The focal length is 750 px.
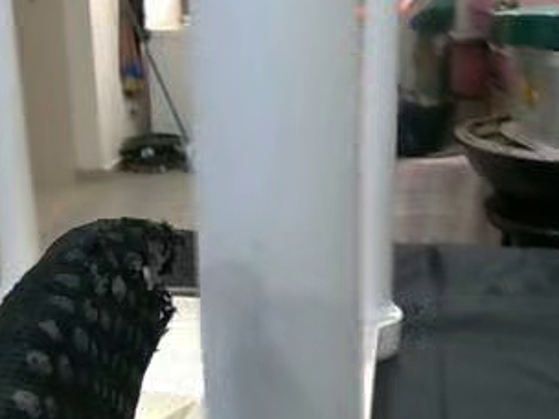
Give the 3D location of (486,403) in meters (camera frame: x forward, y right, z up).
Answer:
(0.613, 0.171, -0.160)

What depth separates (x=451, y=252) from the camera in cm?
92.8

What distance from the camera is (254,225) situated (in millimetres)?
90

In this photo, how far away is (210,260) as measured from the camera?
93 millimetres

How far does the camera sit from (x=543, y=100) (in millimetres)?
1077

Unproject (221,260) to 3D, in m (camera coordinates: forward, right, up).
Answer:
(0.092, -0.007, -0.006)

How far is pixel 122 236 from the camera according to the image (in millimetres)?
97

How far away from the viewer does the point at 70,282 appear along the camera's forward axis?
0.271ft

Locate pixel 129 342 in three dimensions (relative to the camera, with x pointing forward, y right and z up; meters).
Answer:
(0.089, -0.017, -0.016)

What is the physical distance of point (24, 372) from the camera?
0.069m

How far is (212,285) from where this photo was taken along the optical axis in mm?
94

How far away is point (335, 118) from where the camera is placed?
0.093 metres
